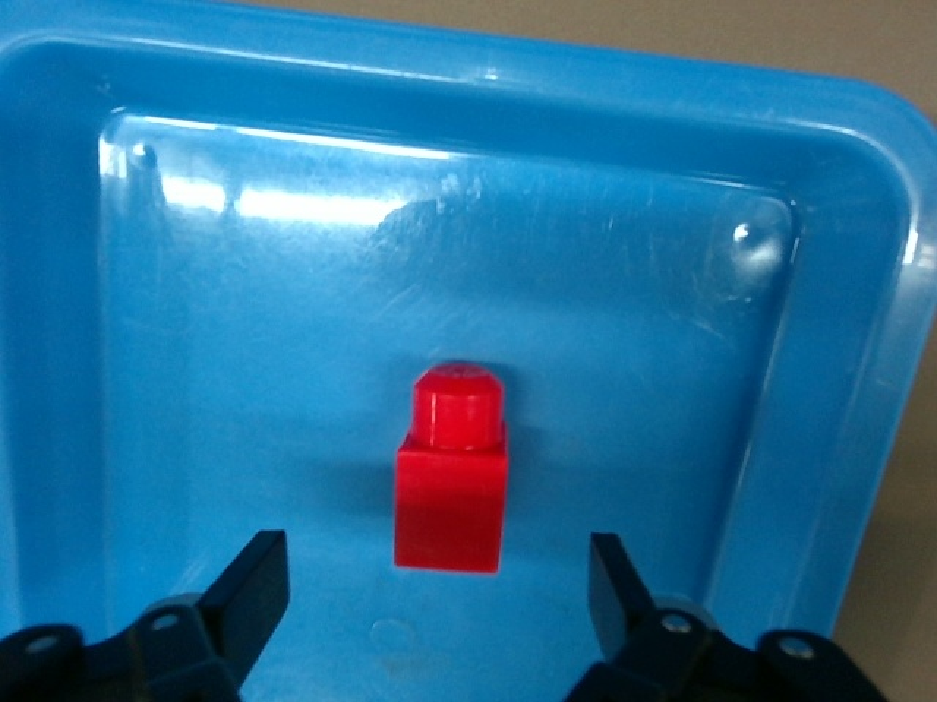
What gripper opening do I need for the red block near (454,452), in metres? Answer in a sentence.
A gripper closing on the red block near (454,452) needs an opening of about 0.030 metres.
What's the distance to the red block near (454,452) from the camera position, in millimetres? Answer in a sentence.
The red block near (454,452) appears at a camera distance of 154 millimetres.
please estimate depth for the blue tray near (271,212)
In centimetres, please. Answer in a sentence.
The distance from the camera to the blue tray near (271,212) is 17.0 centimetres.
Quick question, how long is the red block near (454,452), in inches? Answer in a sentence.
Measured along its longest side, the red block near (454,452) is about 2.3 inches.
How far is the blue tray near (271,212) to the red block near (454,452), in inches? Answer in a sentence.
The direct distance between the blue tray near (271,212) and the red block near (454,452) works out to 3.6 inches.
